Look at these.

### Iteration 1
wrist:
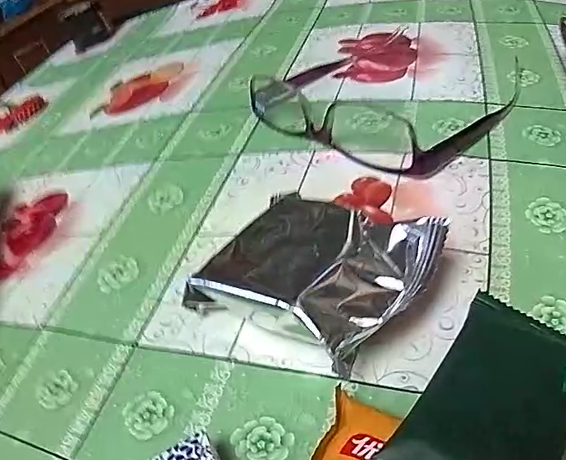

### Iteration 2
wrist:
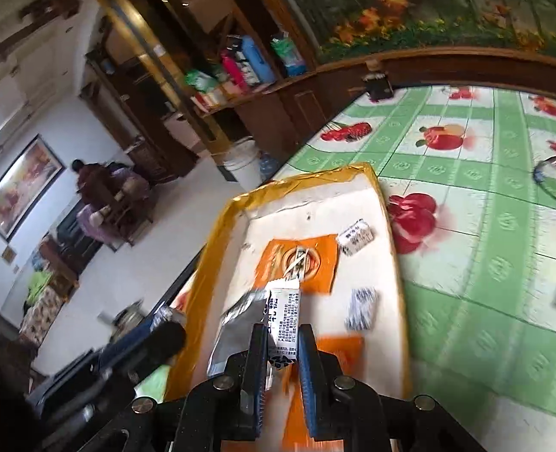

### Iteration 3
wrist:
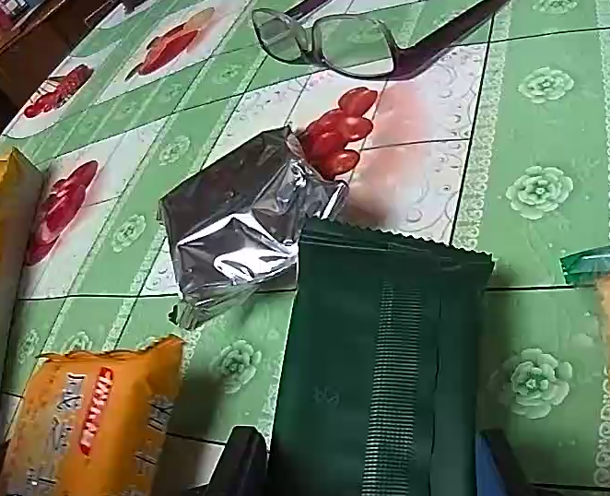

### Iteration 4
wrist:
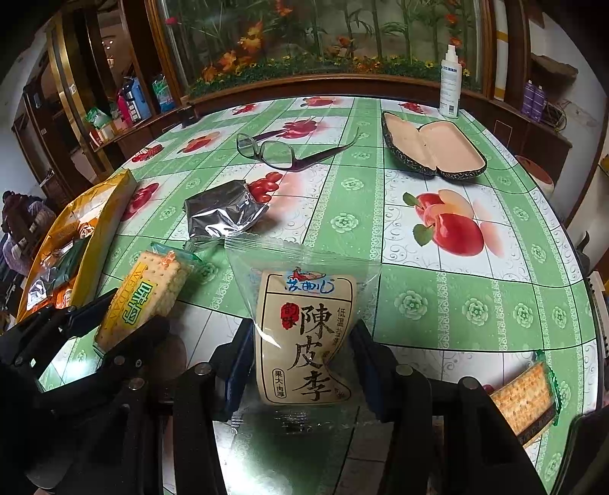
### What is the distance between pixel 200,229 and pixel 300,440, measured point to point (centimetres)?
16.4 cm.

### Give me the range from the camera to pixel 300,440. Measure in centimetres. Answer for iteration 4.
9.8 cm.

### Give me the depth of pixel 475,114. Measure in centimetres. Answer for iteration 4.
78.6 cm.

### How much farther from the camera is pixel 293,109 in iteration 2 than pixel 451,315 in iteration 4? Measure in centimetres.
131.0 cm.

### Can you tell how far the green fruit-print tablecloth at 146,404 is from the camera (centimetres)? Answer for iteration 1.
18.8 cm.

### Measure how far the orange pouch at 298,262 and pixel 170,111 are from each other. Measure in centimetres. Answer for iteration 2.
417.9 cm.

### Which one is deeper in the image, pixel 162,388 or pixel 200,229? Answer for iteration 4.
Pixel 200,229.

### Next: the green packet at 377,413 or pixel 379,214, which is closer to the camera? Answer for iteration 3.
The green packet at 377,413.

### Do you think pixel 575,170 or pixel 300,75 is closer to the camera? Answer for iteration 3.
Pixel 575,170.

